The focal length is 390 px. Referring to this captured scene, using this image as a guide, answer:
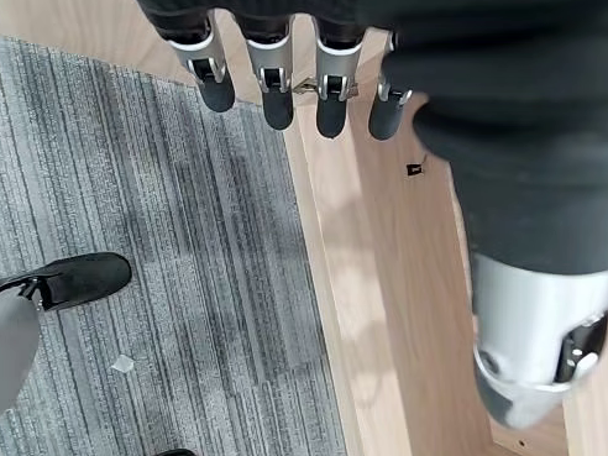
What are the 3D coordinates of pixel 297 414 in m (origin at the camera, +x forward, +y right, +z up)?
(0.702, -0.012, -0.338)

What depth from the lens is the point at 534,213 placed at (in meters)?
0.062

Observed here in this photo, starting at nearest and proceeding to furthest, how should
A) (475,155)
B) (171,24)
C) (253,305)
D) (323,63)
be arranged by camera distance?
1. (475,155)
2. (171,24)
3. (323,63)
4. (253,305)

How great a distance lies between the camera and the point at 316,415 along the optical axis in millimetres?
724

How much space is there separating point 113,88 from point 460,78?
1.997ft

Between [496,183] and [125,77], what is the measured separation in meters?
0.618

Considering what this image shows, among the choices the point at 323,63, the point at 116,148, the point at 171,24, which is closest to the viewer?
the point at 171,24

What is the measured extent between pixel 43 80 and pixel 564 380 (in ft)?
2.079

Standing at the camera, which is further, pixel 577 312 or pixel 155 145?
pixel 155 145

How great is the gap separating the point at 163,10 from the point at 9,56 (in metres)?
0.561

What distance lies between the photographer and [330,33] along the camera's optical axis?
12.1cm

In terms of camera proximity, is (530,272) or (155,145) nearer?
(530,272)

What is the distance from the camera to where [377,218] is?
2.370ft

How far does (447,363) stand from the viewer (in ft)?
2.609

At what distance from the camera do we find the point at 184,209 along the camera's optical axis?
1.993 ft

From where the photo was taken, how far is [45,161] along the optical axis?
515 mm

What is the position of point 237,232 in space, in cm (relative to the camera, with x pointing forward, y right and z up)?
(65.3, -11.2, -0.9)

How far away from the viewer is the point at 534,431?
0.744 metres

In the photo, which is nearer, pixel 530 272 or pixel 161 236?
pixel 530 272

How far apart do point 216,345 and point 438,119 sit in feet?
2.034

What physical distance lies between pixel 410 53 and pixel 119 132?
58.4cm

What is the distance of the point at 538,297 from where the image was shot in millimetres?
76

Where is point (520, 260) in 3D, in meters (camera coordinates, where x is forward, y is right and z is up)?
(0.072, 0.041, -0.006)
